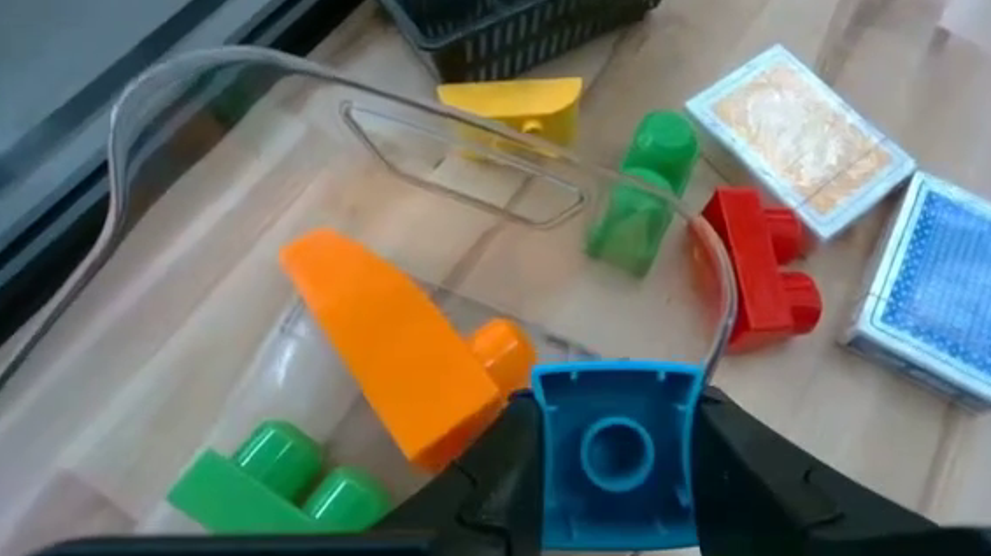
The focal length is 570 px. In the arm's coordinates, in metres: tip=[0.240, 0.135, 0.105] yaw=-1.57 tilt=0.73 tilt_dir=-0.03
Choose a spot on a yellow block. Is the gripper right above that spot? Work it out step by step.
Yellow block: pixel (516, 107)
Spot straight below the gripper: (617, 413)
Offset right in the image ≈ -0.029 m
Offset up in the image ≈ 0.150 m
Image right, in the arm's axes = (cos(yaw), sin(yaw)) = (cos(-1.57), sin(-1.57)) = (0.001, -1.000)
Image up, in the arm's axes = (-sin(yaw), cos(yaw)) = (1.000, 0.001)
Move = offset right × image right + offset up × image up = -0.029 × (0.001, -1.000) + 0.150 × (1.000, 0.001) = (0.150, 0.029) m
Target = tip + move = (0.240, 0.135) + (0.150, 0.029) = (0.390, 0.164) m
Distance to move = √(0.150² + 0.029²) = 0.153 m
Lined up (within 0.02 m)? 0.153 ≥ 0.02, so no
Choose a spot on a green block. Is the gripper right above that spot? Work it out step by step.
Green block: pixel (279, 476)
Spot straight below the gripper: (617, 413)
Offset right in the image ≈ -0.105 m
Offset up in the image ≈ -0.003 m
Image right, in the arm's axes = (cos(yaw), sin(yaw)) = (cos(-1.57), sin(-1.57)) = (0.001, -1.000)
Image up, in the arm's axes = (-sin(yaw), cos(yaw)) = (1.000, 0.001)
Move = offset right × image right + offset up × image up = -0.105 × (0.001, -1.000) + (-0.003) × (1.000, 0.001) = (-0.003, 0.105) m
Target = tip + move = (0.240, 0.135) + (-0.003, 0.105) = (0.237, 0.240) m
Distance to move = √((-0.003)² + 0.105²) = 0.105 m
Lined up (within 0.02 m)? 0.105 ≥ 0.02, so no
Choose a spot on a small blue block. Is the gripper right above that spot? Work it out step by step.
Small blue block: pixel (611, 453)
Spot straight below the gripper: (617, 413)
Offset right in the image ≈ -0.002 m
Offset up in the image ≈ -0.008 m
Image right, in the arm's axes = (cos(yaw), sin(yaw)) = (cos(-1.57), sin(-1.57)) = (0.001, -1.000)
Image up, in the arm's axes = (-sin(yaw), cos(yaw)) = (1.000, 0.001)
Move = offset right × image right + offset up × image up = -0.002 × (0.001, -1.000) + (-0.008) × (1.000, 0.001) = (-0.008, 0.002) m
Target = tip + move = (0.240, 0.135) + (-0.008, 0.002) = (0.232, 0.137) m
Distance to move = √((-0.008)² + 0.002²) = 0.008 m
Lined up (within 0.02 m)? 0.008 < 0.02, so yes
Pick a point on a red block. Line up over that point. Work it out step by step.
Red block: pixel (755, 265)
Spot straight below the gripper: (617, 413)
Offset right in the image ≈ 0.066 m
Offset up in the image ≈ 0.077 m
Image right, in the arm's axes = (cos(yaw), sin(yaw)) = (cos(-1.57), sin(-1.57)) = (0.001, -1.000)
Image up, in the arm's axes = (-sin(yaw), cos(yaw)) = (1.000, 0.001)
Move = offset right × image right + offset up × image up = 0.066 × (0.001, -1.000) + 0.077 × (1.000, 0.001) = (0.077, -0.066) m
Target = tip + move = (0.240, 0.135) + (0.077, -0.066) = (0.317, 0.069) m
Distance to move = √(0.077² + (-0.066)²) = 0.101 m
Already lined up (within 0.02 m)? 0.101 ≥ 0.02, so no
